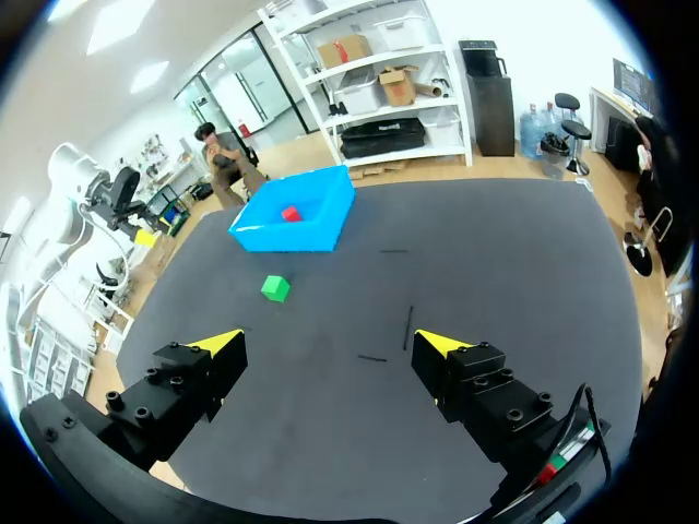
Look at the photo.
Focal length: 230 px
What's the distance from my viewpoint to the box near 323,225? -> It's about 36.1 cm away.
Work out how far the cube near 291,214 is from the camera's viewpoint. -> About 45.8 cm.
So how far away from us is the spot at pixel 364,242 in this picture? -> 38.0 cm or so.
